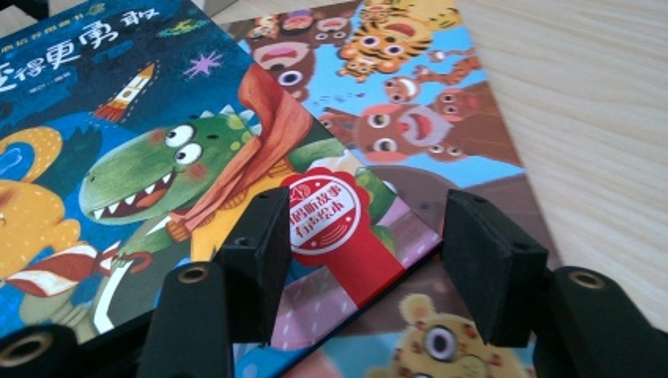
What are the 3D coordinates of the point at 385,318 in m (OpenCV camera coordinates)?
(0.015, 0.037, 0.098)

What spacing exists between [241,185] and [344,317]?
5.5 cm

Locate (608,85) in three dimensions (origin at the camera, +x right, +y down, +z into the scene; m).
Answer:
(0.137, -0.052, 0.169)

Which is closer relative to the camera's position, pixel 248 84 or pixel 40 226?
pixel 40 226

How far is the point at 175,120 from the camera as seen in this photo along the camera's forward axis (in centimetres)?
15.1

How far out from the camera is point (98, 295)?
0.097 meters

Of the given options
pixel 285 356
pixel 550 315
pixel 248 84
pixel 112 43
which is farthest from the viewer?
pixel 112 43

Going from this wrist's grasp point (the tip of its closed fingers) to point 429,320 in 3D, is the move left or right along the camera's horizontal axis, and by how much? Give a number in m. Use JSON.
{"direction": "right", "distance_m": 0.019}

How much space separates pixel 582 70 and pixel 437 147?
0.370ft

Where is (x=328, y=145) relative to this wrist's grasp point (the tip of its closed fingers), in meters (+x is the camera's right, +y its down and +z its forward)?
(-0.011, -0.024, 0.010)

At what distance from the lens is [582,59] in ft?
0.595

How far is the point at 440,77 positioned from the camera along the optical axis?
0.150m

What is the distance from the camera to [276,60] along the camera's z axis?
0.177m

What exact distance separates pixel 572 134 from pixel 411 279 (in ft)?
0.404

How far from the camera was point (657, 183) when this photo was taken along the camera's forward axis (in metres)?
0.139

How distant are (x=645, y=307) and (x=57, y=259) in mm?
194

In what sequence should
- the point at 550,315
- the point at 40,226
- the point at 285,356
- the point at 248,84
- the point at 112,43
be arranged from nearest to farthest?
the point at 550,315 < the point at 285,356 < the point at 40,226 < the point at 248,84 < the point at 112,43

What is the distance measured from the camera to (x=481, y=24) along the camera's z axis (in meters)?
0.211

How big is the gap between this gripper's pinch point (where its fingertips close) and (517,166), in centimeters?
5.9

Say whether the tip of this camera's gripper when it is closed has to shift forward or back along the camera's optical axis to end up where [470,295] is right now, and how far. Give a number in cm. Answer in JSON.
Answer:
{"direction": "back", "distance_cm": 3.2}

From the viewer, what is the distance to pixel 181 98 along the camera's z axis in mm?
162

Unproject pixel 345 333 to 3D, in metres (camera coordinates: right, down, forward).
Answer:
(0.004, 0.038, 0.092)

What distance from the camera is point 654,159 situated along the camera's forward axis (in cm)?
14.4

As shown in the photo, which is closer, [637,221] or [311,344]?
[311,344]

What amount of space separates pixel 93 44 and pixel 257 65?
11.4 cm

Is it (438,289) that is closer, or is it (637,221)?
(438,289)

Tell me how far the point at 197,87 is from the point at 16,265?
0.100m
